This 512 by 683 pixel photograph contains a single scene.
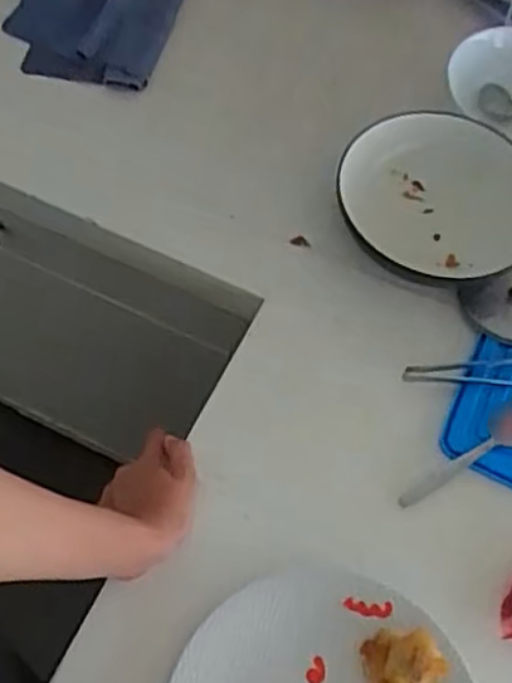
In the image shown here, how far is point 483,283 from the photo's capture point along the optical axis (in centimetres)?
68.0

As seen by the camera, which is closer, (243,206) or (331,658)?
(331,658)

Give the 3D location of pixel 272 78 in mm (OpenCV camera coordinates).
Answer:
(16, -268, 835)

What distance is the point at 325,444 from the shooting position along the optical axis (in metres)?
0.620

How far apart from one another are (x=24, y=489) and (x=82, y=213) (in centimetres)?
32.1

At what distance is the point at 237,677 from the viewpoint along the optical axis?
0.538 metres

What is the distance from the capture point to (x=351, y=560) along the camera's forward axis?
0.576 meters

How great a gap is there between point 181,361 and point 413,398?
0.292 metres

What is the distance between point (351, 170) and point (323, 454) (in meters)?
0.274

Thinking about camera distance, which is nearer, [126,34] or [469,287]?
[469,287]

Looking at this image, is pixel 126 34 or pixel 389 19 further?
pixel 389 19

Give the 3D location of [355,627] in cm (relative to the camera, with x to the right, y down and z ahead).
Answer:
(6.7, 19.4, 55.2)

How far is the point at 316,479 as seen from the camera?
1.998 ft

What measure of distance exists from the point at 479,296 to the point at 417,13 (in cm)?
35.2

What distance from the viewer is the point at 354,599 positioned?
0.558m

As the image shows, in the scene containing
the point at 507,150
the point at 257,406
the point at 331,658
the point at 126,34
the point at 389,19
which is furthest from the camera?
the point at 389,19

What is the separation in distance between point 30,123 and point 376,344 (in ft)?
1.265

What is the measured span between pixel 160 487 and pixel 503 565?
0.248 metres

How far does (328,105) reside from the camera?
835 millimetres

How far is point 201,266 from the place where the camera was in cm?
69.5

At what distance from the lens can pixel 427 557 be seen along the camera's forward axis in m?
0.577

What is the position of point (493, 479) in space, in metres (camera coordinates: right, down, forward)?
(0.179, 0.105, 0.616)

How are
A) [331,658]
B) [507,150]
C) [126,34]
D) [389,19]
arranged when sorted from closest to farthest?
[331,658] < [507,150] < [126,34] < [389,19]
